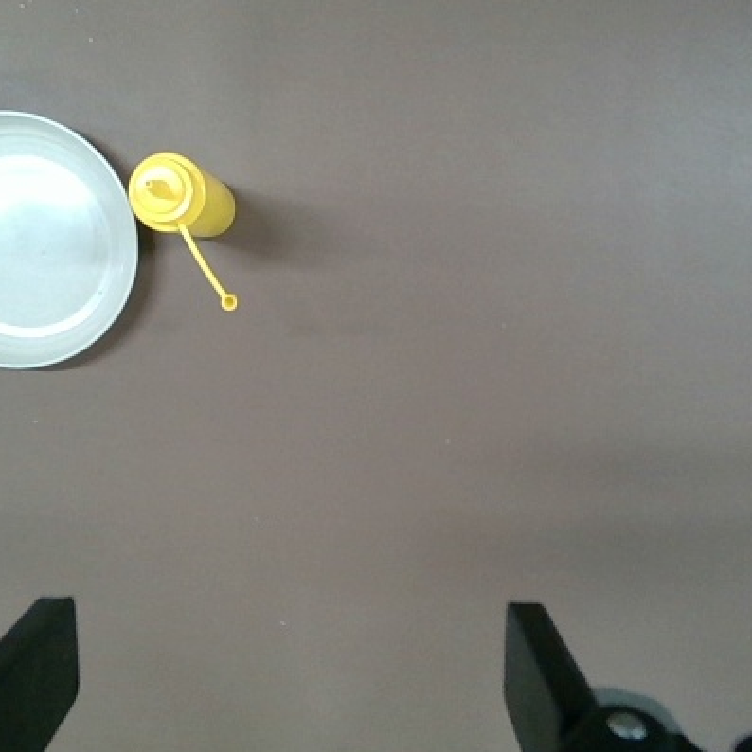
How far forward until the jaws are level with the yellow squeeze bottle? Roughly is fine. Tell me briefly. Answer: The yellow squeeze bottle is 12 inches ahead.
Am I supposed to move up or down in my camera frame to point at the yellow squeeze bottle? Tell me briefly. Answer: Go up.
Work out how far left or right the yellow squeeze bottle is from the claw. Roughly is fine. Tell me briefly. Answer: For the yellow squeeze bottle: 3 inches left.
